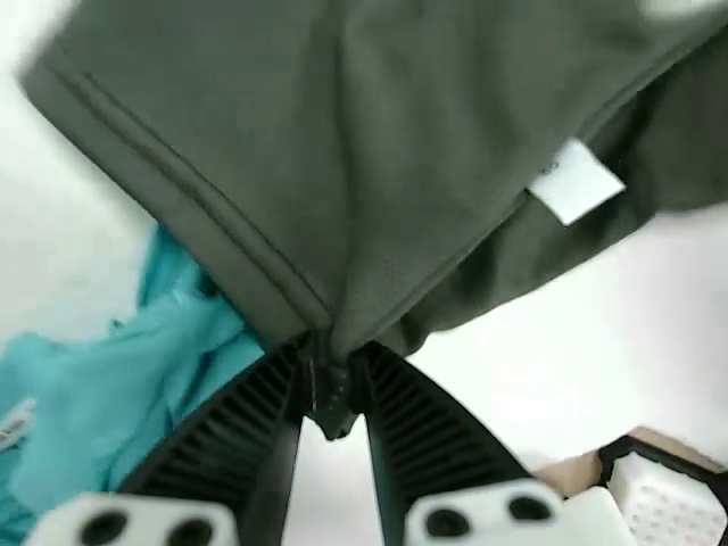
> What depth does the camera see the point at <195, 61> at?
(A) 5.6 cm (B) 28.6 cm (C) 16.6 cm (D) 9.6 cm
(C)
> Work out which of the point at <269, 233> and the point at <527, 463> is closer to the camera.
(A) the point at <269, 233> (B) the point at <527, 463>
(A)
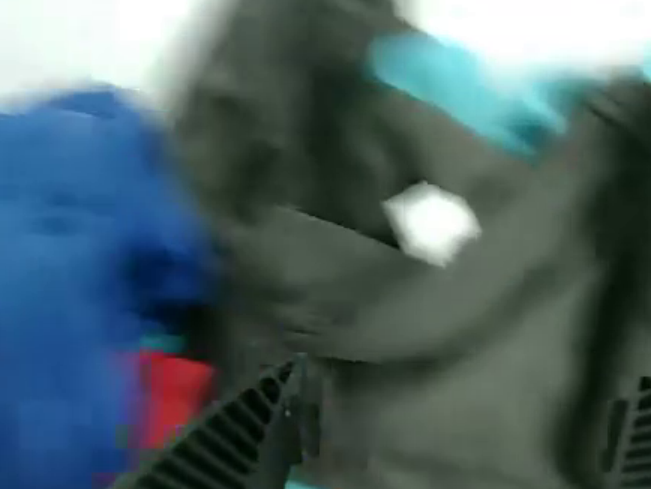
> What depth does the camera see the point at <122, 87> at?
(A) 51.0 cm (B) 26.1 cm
(B)
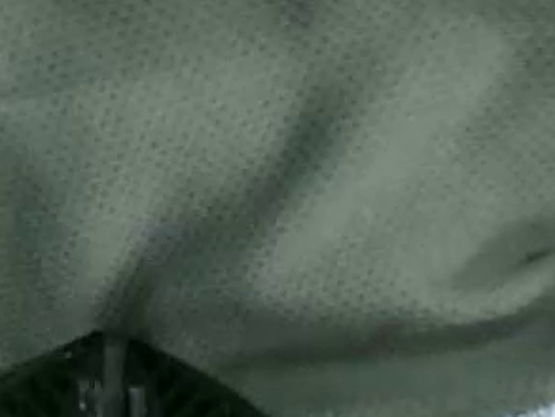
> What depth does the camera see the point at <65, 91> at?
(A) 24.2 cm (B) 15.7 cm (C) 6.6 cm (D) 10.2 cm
(D)
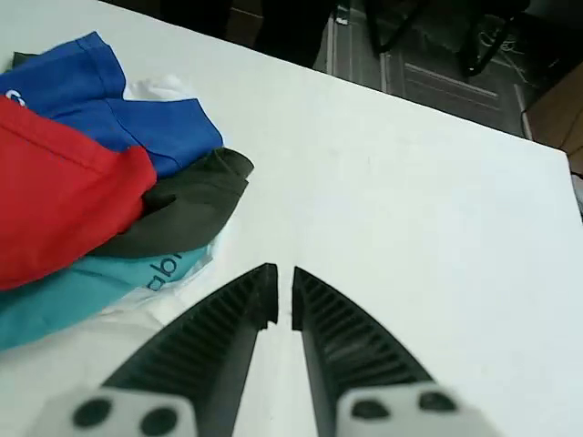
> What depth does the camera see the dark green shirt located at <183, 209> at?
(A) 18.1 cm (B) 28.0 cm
(B)
